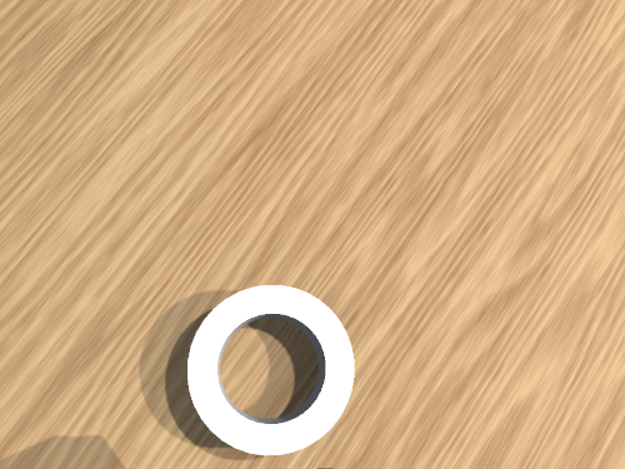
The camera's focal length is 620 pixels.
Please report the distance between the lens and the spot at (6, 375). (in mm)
Maybe 192 mm.

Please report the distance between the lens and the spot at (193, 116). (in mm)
Maybe 216 mm.

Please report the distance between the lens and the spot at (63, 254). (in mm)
Maybe 202 mm.

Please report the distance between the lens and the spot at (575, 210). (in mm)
Maybe 224 mm.

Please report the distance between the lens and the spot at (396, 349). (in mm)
Maybe 207 mm.

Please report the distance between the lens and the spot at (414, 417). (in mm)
Maybe 203 mm.

